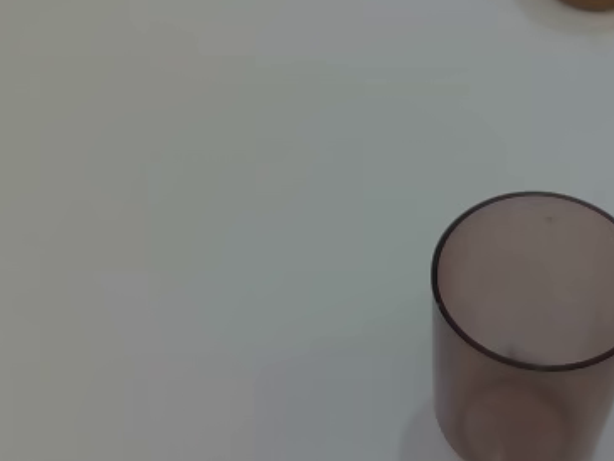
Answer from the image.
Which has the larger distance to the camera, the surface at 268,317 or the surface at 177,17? the surface at 177,17
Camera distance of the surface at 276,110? 48.2 cm
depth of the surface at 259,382 38.7 cm
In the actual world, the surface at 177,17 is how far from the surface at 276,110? 8.9 cm
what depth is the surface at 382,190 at 44.4 cm
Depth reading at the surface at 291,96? 48.7 cm
